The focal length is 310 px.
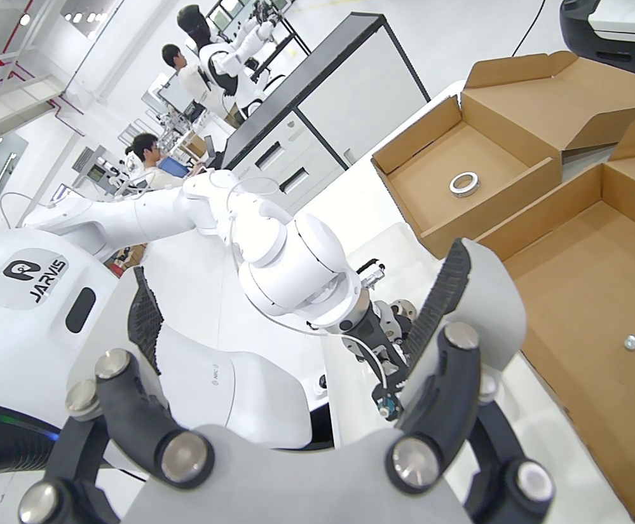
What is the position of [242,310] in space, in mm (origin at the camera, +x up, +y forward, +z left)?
(-397, 2493, 642)

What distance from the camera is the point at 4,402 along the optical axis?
0.268 metres

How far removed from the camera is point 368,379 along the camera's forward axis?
0.497m

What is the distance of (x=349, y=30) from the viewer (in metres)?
0.913

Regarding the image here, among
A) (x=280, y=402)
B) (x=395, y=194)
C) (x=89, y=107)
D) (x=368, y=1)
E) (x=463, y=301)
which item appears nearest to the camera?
(x=463, y=301)

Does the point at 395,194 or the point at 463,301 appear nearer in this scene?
the point at 463,301

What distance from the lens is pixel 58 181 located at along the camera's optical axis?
508.6 cm

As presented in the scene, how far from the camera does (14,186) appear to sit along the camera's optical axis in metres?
4.851

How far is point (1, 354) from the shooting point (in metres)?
0.272

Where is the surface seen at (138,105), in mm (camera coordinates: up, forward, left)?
(2769, 5103, 3214)

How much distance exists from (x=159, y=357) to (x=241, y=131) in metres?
0.910

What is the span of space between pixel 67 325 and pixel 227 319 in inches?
92.20

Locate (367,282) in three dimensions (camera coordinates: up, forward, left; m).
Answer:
(-0.024, 0.359, -0.054)

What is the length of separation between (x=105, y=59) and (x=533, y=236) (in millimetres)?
6653

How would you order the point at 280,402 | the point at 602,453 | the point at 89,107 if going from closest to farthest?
the point at 602,453 < the point at 280,402 < the point at 89,107

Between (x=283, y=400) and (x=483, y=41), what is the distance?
2.718 metres

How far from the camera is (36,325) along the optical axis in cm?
30.0

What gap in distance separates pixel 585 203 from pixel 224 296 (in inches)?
109.22

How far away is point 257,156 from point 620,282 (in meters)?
0.924

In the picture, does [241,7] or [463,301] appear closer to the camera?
[463,301]

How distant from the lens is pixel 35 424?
0.292 metres

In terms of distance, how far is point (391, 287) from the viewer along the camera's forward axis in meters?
0.567
